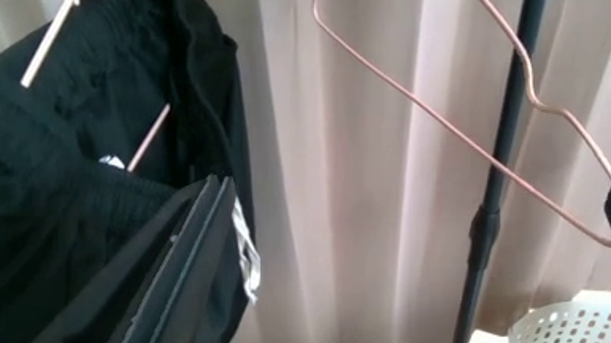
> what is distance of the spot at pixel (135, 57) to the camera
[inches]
17.2
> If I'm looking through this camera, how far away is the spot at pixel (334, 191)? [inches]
34.1
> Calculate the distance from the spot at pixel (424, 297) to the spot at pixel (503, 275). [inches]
7.9
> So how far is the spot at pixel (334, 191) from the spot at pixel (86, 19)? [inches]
21.5
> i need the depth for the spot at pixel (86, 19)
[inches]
14.7
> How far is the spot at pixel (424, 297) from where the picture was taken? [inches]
45.7
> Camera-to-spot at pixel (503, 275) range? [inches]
46.0
